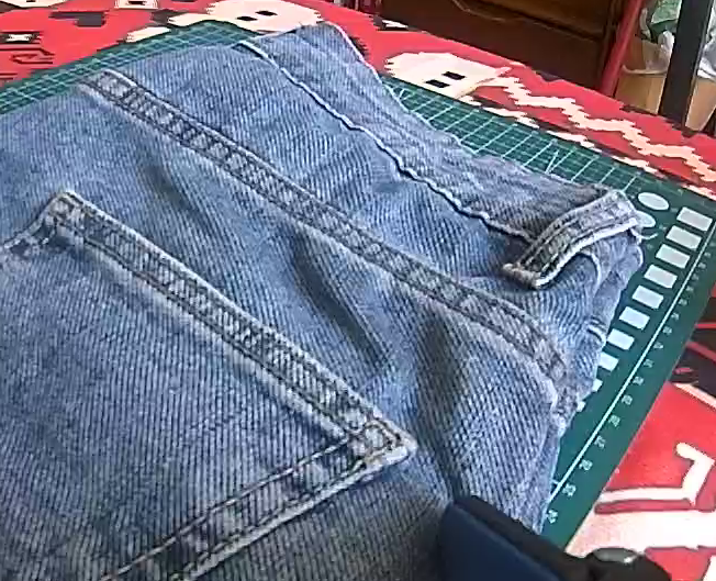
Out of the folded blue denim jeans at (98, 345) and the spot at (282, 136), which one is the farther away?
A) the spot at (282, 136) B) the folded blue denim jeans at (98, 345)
A) the spot at (282, 136)
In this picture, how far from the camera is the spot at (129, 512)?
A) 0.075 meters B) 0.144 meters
B) 0.144 meters
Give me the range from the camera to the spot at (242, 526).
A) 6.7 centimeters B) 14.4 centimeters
B) 14.4 centimeters
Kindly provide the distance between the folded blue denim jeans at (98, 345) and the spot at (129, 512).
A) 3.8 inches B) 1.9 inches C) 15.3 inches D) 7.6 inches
B) 1.9 inches
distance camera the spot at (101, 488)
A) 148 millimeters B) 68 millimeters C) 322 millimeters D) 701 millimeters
A) 148 millimeters
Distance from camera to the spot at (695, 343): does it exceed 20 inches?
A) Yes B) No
B) No
